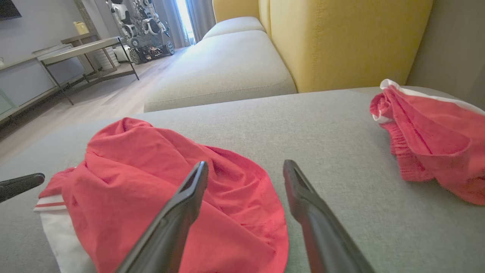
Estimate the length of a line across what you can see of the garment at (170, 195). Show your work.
Real span ≈ 26.7 cm
Opposite edges: (39, 195), (276, 195)
Span in the image = 276 - 39 = 237 px
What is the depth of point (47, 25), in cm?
220.3
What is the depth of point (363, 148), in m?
0.26
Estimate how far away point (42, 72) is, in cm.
188.2
